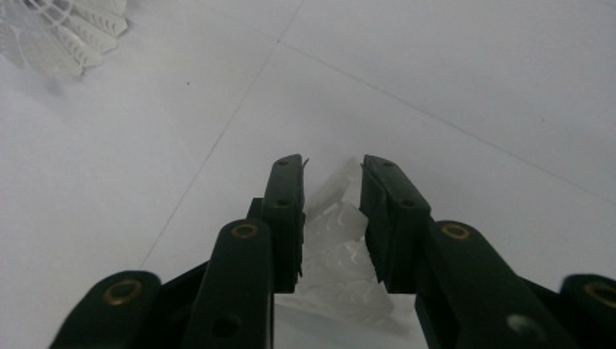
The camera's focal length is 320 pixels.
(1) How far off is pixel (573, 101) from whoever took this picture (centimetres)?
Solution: 16.2 centimetres
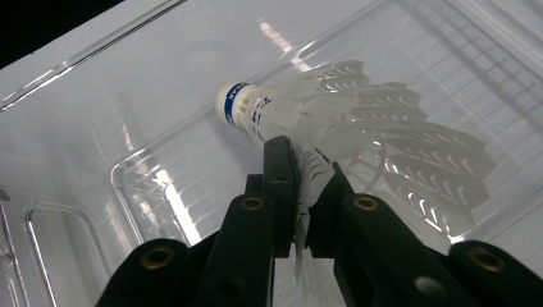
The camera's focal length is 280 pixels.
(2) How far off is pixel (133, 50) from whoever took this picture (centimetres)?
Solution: 20.9 centimetres
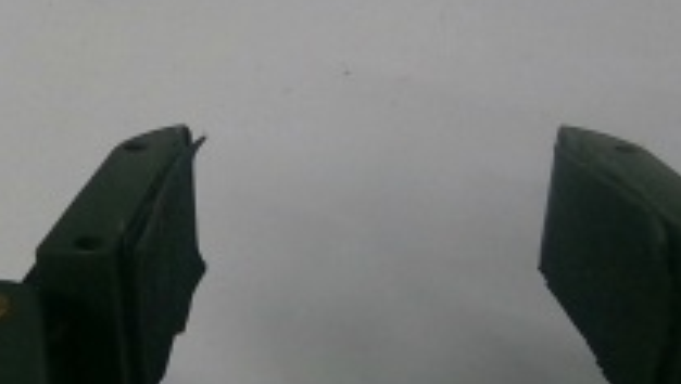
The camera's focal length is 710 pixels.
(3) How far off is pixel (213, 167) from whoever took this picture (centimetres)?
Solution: 15.6 centimetres
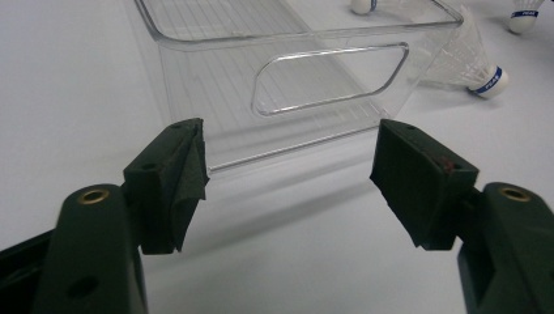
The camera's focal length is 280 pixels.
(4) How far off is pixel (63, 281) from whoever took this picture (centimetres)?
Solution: 5.0 centimetres
